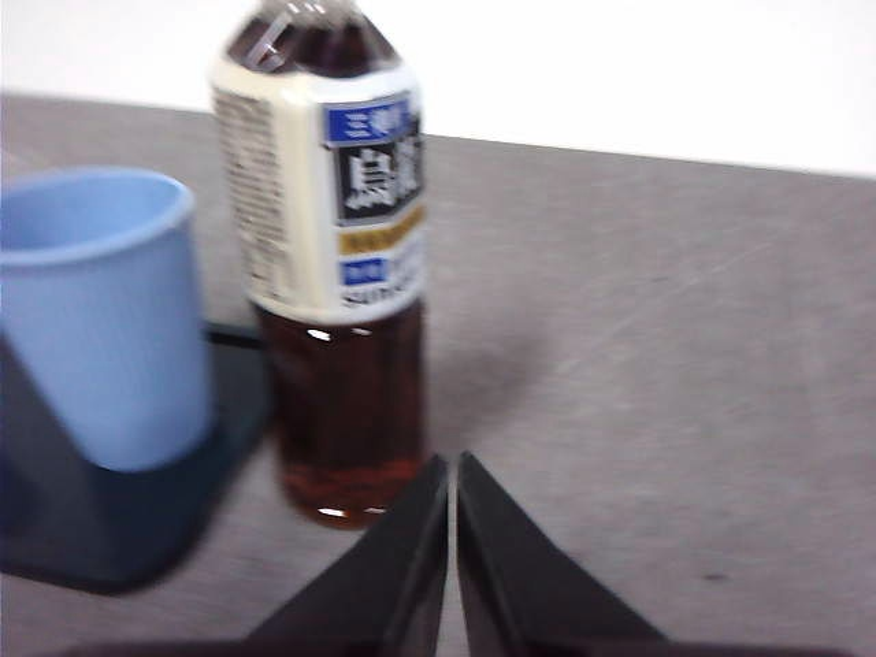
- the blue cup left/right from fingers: 0.125m to the left.
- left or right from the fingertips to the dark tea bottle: Left.
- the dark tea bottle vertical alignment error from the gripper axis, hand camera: 0.026m up.
